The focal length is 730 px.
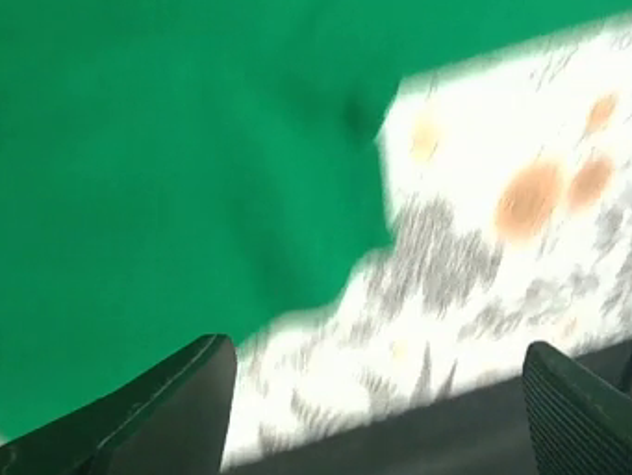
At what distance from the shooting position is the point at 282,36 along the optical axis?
231 millimetres

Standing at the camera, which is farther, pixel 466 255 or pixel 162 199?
pixel 466 255

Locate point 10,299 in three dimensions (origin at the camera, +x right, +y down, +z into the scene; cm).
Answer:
(-9.1, 1.9, 22.5)

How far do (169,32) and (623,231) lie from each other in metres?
0.281

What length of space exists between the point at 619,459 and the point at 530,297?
0.982 feet

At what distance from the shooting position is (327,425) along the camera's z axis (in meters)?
0.336

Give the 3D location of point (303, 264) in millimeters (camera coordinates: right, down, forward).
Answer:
(-5, 10, 279)

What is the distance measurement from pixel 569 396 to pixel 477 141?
0.205 meters

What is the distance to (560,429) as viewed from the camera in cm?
11.2

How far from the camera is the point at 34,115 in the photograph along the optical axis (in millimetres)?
204

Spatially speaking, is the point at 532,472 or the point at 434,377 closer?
the point at 434,377

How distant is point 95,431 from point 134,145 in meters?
0.141

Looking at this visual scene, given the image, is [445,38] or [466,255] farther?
[466,255]

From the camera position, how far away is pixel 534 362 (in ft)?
0.433

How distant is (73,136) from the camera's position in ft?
0.697

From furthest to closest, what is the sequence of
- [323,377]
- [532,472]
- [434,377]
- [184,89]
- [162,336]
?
[532,472], [434,377], [323,377], [162,336], [184,89]

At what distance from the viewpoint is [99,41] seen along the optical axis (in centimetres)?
20.4

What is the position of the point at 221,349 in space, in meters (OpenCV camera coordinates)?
(-0.018, 0.022, 0.145)

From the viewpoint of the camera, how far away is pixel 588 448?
9.7 centimetres

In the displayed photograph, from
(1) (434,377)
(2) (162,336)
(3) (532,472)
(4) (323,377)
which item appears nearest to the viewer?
(2) (162,336)

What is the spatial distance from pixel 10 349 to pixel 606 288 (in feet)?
1.045

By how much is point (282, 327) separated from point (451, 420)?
145 mm

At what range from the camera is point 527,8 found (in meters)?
0.277
